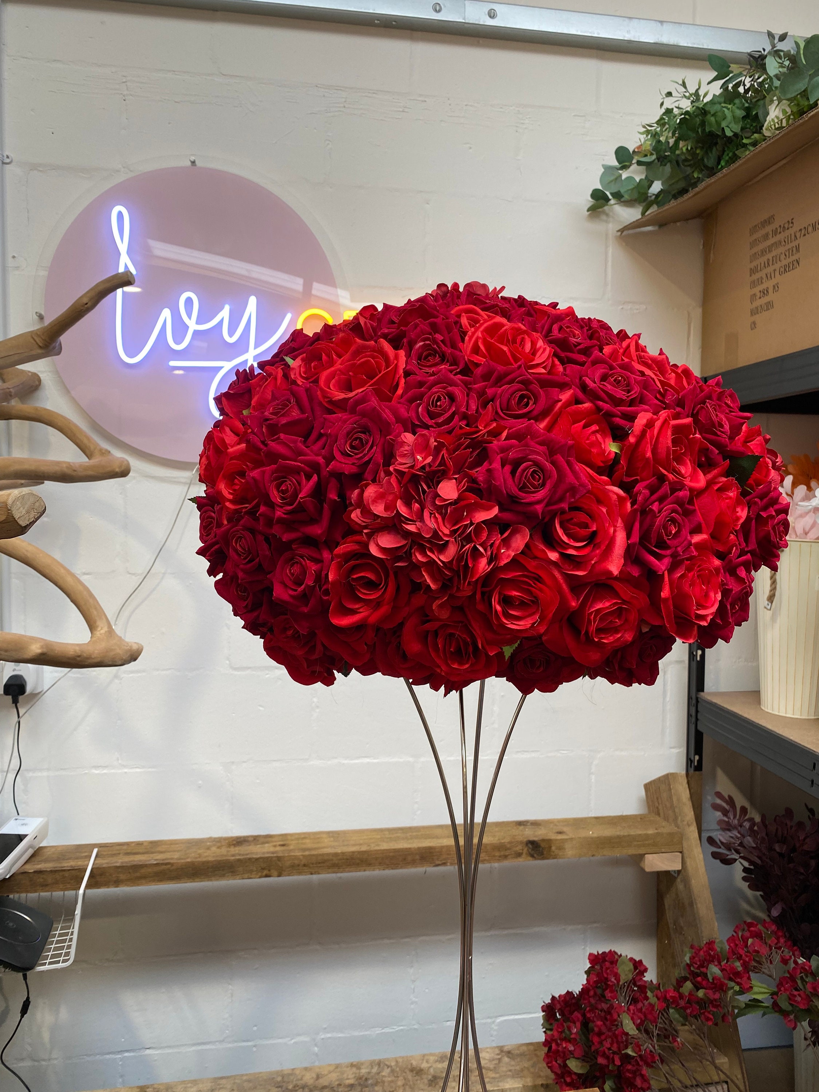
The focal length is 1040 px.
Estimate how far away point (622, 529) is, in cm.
112.1
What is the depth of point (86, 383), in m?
2.080
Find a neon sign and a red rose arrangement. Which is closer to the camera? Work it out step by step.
Neon sign: at (182, 299), depth ≈ 210.9 cm
Red rose arrangement: at (482, 497), depth ≈ 112.0 cm
Depths: 112.0 < 210.9
Answer: red rose arrangement
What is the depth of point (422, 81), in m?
2.185
